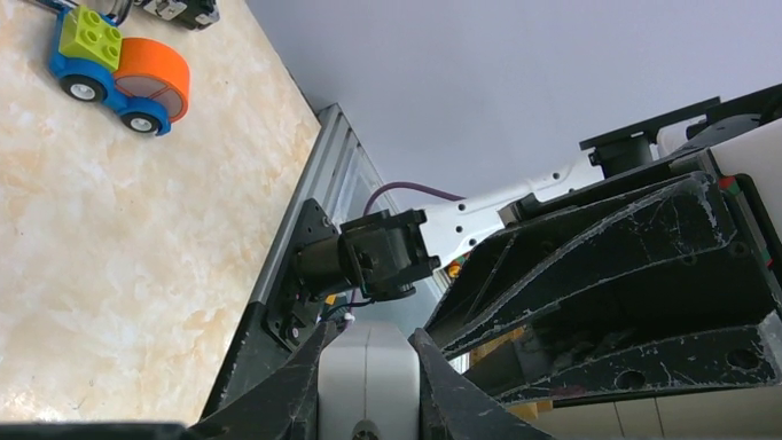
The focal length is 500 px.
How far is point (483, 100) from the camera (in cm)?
71.0
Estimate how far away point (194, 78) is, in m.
0.476
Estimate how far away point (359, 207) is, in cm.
74.2
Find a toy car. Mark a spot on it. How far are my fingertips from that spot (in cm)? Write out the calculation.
Where the fingertips would meet: pixel (369, 339), depth ≈ 14.9 cm
Toy car: pixel (116, 71), depth ≈ 35.1 cm
Forward = object depth - fingertip depth = 35.1 - 14.9 = 20.2 cm
Right of the fingertips ≈ -18.1 cm
Down from the fingertips ≈ -16.5 cm
Total distance = √(forward² + right² + down²) = √(20.2² + (-18.1)² + (-16.5)²) = 31.7 cm
